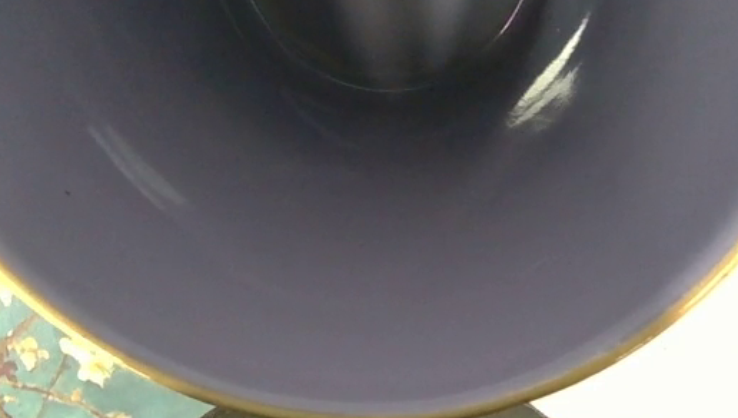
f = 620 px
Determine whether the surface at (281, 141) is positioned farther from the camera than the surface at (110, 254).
Yep
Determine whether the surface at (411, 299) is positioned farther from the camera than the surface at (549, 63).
Nope
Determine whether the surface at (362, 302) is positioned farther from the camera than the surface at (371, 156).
Nope
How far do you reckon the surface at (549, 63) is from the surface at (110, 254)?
Looks like 95 millimetres.
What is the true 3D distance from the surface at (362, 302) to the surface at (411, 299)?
Around 7 millimetres, point to point.
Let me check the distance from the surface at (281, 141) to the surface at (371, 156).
approx 19 millimetres
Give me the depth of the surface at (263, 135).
125 millimetres, roughly.
